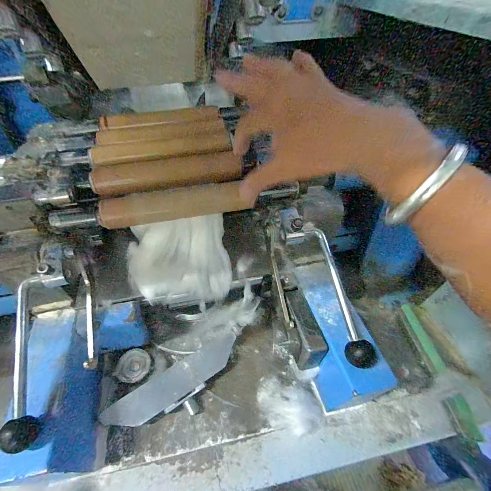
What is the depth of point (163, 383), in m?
0.33
